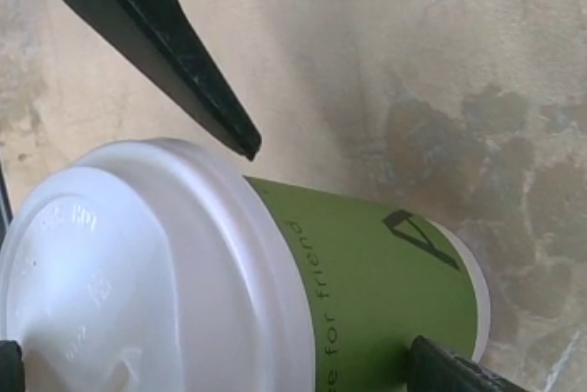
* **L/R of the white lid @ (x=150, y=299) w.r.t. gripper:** Left.
